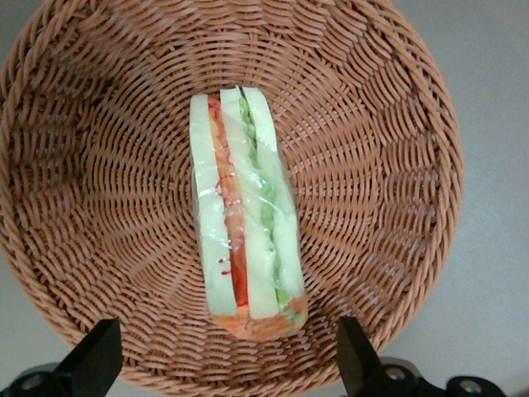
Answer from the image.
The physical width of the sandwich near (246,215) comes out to 48 mm.
